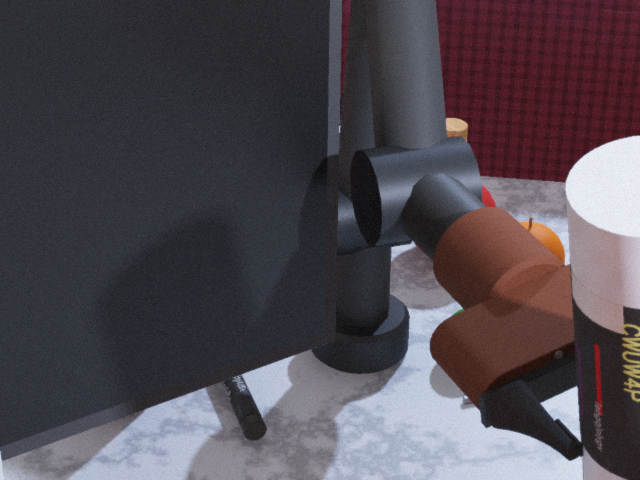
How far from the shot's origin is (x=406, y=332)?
1.244 metres

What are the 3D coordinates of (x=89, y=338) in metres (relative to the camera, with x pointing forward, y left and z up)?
(0.953, 0.137, -0.058)

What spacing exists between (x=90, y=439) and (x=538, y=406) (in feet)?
1.495

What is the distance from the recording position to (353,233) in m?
1.176

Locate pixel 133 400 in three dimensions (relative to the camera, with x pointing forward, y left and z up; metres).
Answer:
(0.995, 0.115, -0.099)

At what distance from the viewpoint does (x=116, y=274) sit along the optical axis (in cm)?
94.3

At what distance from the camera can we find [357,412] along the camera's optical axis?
3.929 ft

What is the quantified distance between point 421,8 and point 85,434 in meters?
0.407

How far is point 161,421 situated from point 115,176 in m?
0.323

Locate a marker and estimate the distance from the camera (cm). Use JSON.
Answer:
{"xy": [244, 408], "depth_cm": 117.3}

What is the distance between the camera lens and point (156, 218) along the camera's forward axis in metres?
0.941

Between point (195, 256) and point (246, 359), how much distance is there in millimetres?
96

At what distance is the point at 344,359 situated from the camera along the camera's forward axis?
1.230 m

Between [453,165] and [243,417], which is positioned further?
[243,417]

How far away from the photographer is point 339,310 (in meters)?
1.233

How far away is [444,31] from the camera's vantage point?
67.70 inches

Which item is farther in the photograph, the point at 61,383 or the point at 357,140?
the point at 357,140
